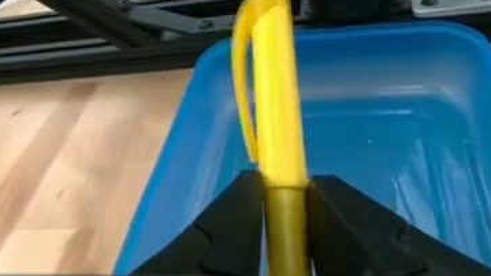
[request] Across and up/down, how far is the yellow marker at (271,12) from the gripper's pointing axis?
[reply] left 0.2 cm, up 3.9 cm
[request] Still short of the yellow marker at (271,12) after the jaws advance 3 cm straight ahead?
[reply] no
